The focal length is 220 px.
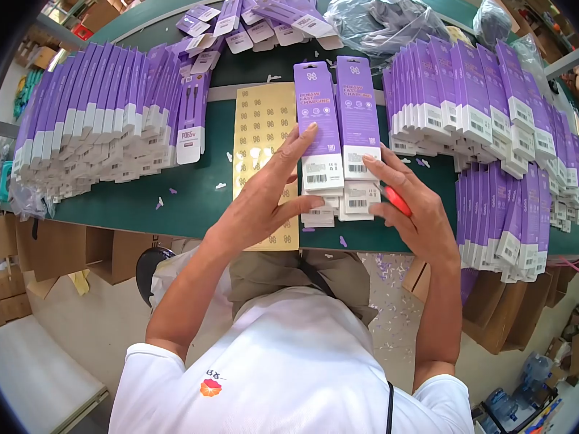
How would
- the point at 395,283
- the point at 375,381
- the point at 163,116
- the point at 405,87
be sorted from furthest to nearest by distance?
the point at 395,283 → the point at 163,116 → the point at 405,87 → the point at 375,381

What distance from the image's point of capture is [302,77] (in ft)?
0.908

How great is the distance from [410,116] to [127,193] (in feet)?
2.020

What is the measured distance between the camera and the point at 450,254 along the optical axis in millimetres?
239

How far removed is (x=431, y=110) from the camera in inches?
10.14

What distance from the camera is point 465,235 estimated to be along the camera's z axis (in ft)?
1.080

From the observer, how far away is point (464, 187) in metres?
0.338

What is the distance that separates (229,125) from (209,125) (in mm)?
49

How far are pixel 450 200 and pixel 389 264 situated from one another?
826 millimetres

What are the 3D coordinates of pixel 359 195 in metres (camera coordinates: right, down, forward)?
(0.095, -0.030, 0.289)

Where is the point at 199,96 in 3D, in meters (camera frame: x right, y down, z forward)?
(-0.187, -0.250, 0.382)

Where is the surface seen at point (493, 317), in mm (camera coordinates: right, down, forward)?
(1055, 511, 682)

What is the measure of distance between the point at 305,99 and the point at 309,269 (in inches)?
16.53

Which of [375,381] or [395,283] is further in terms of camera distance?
[395,283]

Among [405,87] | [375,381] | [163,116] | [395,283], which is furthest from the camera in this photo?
[395,283]

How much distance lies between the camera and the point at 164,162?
391 mm

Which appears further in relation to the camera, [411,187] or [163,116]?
[163,116]

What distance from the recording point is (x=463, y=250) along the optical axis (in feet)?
1.092

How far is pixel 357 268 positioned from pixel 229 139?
413mm

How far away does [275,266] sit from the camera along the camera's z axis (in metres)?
0.540

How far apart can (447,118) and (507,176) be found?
0.186 metres

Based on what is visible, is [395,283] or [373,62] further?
[395,283]

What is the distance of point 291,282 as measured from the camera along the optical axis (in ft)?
1.742
